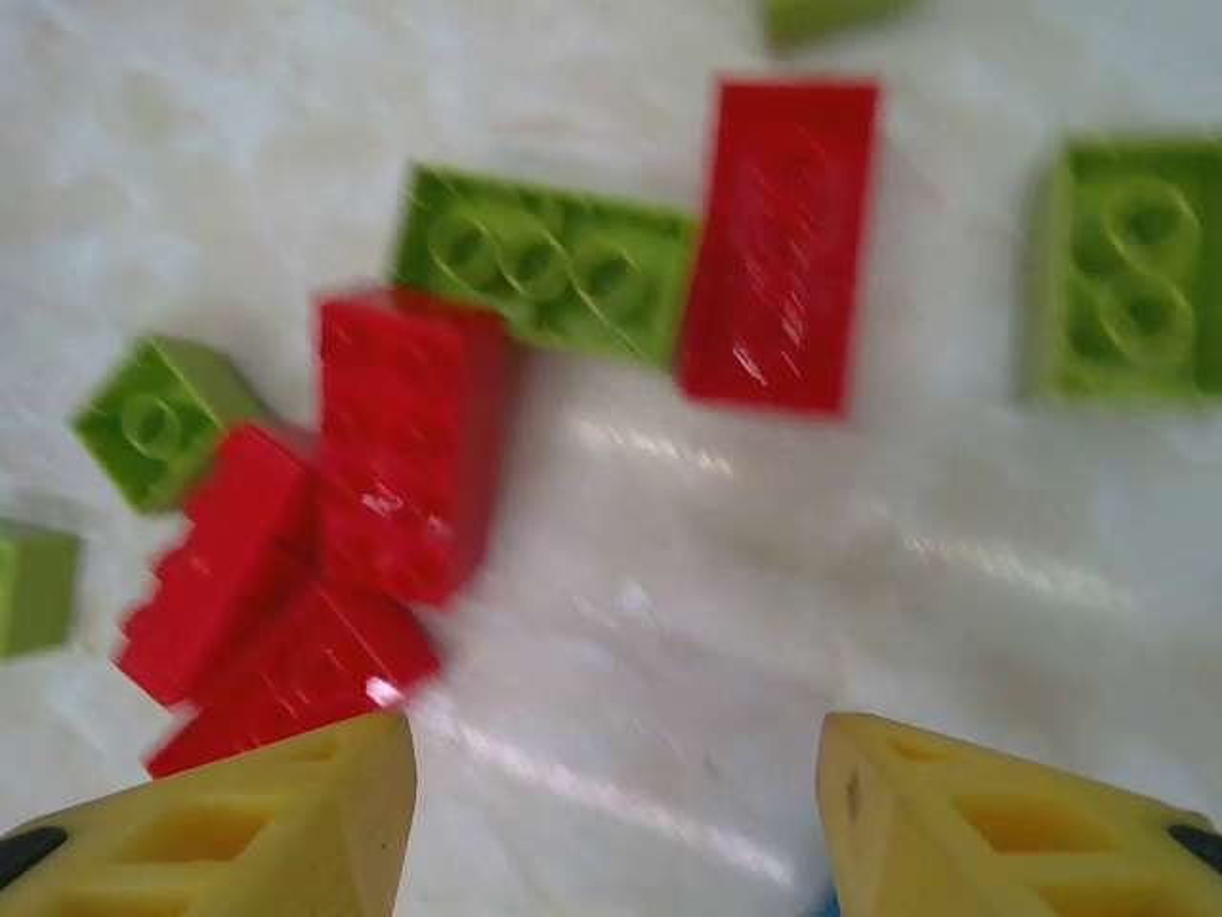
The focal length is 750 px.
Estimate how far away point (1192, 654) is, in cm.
14.6
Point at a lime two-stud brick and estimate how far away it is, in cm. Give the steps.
Pixel: (155, 421)
Edge pixels: (106, 472), (224, 358)
Size in pixels = √((224 - 106)² + (472 - 358)²) = 164 px
True size ≈ 3.8 cm
Depth = focal length · true size / size in pixels = 750 · 3.8 / 164 = 17.4 cm
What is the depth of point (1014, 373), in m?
0.15
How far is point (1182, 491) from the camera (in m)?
0.15
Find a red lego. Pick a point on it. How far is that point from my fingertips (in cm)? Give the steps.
Where the fingertips would meet: at (616, 750), depth ≈ 9.3 cm
Red lego: at (766, 342), depth ≈ 14.3 cm
Ahead = object depth - fingertip depth = 14.3 - 9.3 = 5.0 cm
Right of the fingertips ≈ 2.9 cm
Down from the fingertips ≈ -5.9 cm
Straight-line distance = √(ahead² + right² + down²) = √(5.0² + 2.9² + (-5.9)²) = 8.3 cm
